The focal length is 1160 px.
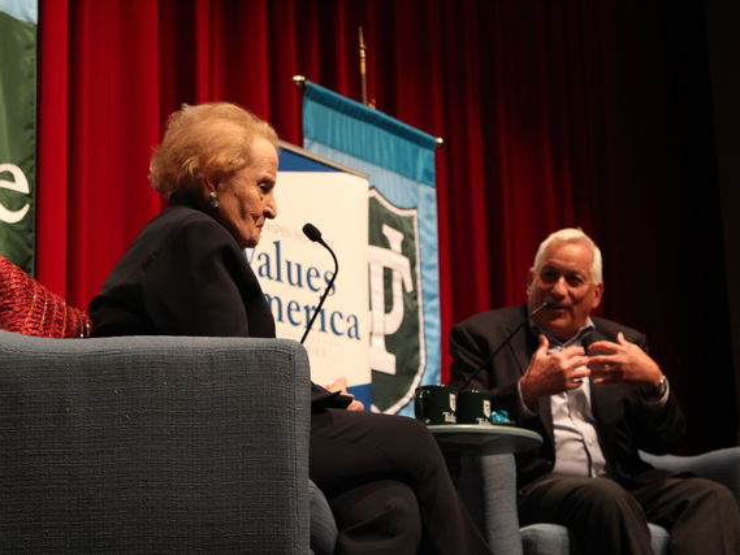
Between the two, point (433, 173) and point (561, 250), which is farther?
point (433, 173)

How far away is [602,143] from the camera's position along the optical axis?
588 cm

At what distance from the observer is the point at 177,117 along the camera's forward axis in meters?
2.40

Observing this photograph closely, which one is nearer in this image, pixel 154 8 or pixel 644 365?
pixel 644 365

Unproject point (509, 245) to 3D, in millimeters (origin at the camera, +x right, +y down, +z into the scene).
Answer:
(630, -147, 5243)

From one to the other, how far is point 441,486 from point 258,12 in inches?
105

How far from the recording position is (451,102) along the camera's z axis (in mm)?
5069

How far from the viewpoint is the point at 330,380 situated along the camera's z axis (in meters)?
3.40

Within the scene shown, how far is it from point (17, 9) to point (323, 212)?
103cm

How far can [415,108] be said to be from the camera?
4.87 metres

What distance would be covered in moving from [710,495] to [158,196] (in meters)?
1.86

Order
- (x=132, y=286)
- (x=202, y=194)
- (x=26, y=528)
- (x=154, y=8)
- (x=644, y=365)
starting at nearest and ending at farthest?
(x=26, y=528)
(x=132, y=286)
(x=202, y=194)
(x=644, y=365)
(x=154, y=8)

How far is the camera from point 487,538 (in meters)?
2.57

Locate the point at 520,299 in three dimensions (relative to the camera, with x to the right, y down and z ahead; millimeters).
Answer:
(688, 101, 5282)

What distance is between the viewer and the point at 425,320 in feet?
13.7

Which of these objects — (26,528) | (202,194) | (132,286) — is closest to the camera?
(26,528)

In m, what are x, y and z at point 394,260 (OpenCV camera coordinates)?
(0.09, -0.06, 4.01)

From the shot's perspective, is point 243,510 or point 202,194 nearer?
point 243,510

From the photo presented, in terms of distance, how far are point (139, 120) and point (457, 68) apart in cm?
192

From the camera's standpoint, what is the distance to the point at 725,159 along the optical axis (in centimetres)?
604

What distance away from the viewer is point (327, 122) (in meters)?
3.69

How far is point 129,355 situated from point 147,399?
0.07 meters

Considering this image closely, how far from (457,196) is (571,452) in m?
2.13
